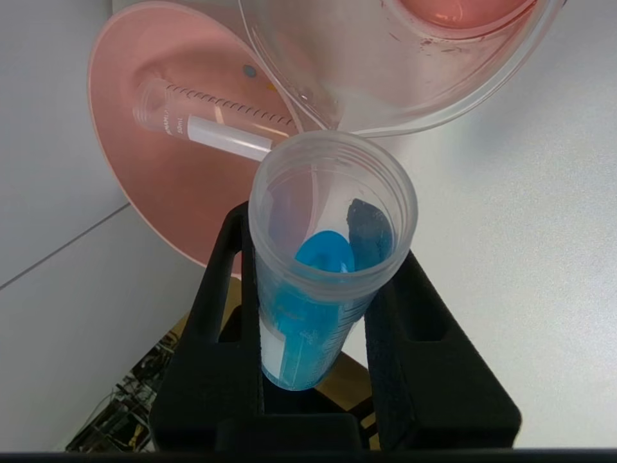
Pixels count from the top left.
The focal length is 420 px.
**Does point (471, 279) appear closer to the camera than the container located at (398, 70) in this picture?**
no

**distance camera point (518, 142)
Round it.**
The depth is 21 cm.

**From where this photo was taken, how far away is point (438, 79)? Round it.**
About 21 cm from the camera.

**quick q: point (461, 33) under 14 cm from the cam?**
no

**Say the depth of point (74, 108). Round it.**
Looks like 30 cm.

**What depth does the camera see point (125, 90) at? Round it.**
Approximately 23 cm.

